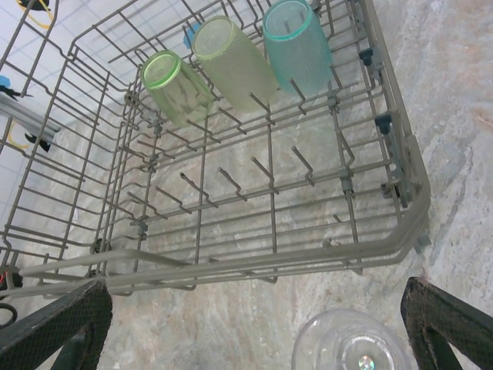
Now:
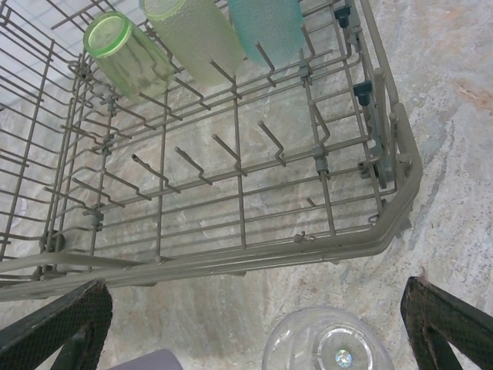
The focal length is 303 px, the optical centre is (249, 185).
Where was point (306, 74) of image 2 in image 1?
[334, 103]
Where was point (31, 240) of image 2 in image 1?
[84, 246]
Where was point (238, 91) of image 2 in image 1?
[271, 118]
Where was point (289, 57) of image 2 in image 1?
[318, 88]
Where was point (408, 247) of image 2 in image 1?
[429, 263]
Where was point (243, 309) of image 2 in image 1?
[272, 316]
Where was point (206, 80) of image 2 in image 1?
[243, 108]
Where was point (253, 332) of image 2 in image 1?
[281, 337]
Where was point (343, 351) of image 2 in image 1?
[366, 358]
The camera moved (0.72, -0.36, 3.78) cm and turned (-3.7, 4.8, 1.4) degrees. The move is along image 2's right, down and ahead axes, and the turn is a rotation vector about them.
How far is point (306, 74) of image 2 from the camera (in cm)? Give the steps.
Same point in image 1: (334, 103)
Lens distortion: small
Corrected for the turn = (334, 103) rotated by (3.7, -4.8, -1.4) degrees = (306, 82)
Parallax in y = 82 - 74 = 8 px, too small to triangulate
Estimated depth ~ 33.6 cm
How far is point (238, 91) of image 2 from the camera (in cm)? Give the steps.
Same point in image 1: (271, 118)
Lens distortion: small
Corrected for the turn = (271, 118) rotated by (3.7, -4.8, -1.4) degrees = (244, 97)
Parallax in x = 244 - 238 = 6 px, too small to triangulate
Estimated depth ~ 41.4 cm
